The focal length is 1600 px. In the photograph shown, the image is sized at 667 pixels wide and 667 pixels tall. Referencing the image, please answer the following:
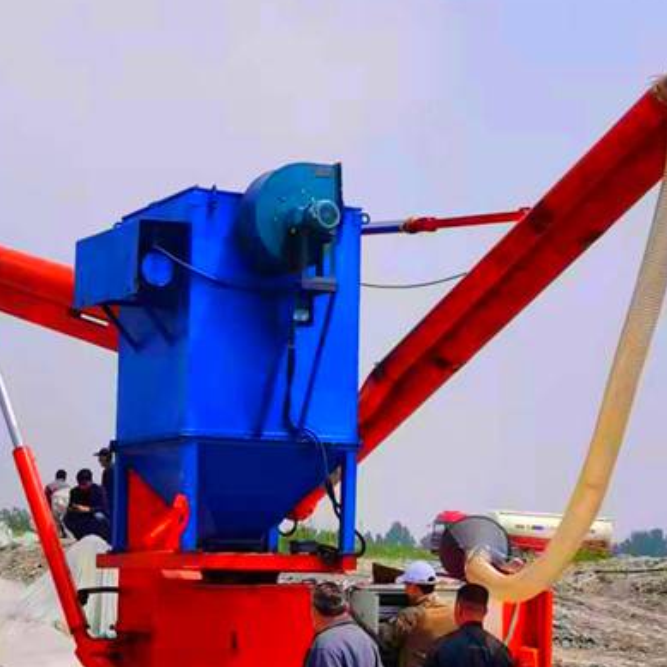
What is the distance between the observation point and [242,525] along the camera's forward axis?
8667 millimetres

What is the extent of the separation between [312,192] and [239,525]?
185 cm

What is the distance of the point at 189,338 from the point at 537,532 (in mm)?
20312

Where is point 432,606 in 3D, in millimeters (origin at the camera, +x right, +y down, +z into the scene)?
(498, 1367, 7994)

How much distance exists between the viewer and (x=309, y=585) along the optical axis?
7795 millimetres

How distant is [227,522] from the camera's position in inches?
339

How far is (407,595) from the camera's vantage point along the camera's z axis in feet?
27.4

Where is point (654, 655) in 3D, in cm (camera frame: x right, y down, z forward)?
(328, 329, 1619)

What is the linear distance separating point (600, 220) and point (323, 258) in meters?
1.46

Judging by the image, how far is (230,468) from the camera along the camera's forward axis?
27.5ft

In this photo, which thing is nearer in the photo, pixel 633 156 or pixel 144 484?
pixel 633 156

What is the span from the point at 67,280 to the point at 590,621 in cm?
984

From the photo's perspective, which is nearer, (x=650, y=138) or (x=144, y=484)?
(x=650, y=138)

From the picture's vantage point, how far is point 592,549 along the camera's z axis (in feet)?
90.1

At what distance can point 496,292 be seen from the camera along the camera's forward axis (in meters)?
8.33

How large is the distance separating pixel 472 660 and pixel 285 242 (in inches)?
92.6

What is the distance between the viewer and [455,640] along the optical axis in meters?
7.35

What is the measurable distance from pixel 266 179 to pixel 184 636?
2.43 meters

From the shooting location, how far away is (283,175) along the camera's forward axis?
8259mm

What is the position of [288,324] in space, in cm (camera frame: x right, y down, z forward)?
(-23, -4, 839)
